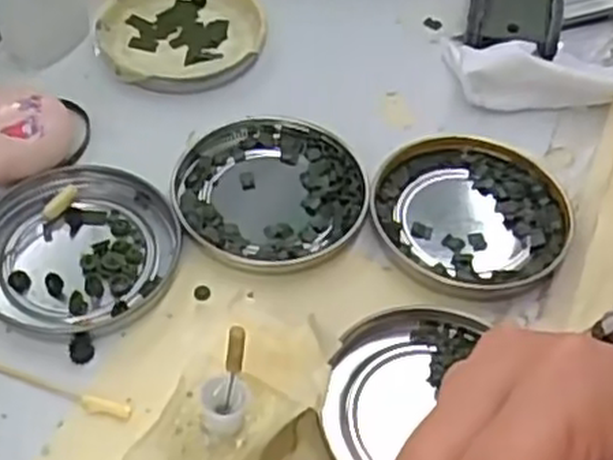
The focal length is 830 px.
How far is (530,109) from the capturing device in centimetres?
39.3

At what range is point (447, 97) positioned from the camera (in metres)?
0.400

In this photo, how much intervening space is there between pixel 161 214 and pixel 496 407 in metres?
0.182

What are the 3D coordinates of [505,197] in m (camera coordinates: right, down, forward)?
(0.083, -0.014, 0.354)

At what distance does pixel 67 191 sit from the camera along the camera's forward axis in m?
0.338

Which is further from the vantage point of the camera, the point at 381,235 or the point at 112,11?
the point at 112,11

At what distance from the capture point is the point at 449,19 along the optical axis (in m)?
0.431

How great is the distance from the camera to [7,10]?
14.88 inches

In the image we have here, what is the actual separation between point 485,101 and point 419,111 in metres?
0.030

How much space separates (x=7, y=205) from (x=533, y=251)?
0.212 metres

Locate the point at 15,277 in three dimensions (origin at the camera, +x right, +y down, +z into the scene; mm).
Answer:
(-111, 18, 312)

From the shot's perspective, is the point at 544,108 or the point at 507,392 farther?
the point at 544,108

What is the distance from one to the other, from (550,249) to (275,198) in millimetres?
112

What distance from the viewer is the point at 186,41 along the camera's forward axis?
16.25 inches

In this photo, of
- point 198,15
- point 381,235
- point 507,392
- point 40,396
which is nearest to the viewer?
point 507,392

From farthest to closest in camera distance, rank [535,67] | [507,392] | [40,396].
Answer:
[535,67] → [40,396] → [507,392]

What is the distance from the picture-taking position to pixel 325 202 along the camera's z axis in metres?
0.346

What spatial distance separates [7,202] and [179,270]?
7.9 centimetres

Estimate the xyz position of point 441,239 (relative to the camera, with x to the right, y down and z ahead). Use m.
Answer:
(0.054, 0.004, 0.340)

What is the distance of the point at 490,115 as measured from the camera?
15.50 inches

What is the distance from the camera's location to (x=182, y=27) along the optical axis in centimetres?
41.5

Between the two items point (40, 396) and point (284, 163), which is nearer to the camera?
point (40, 396)

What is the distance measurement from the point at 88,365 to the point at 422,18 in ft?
0.831
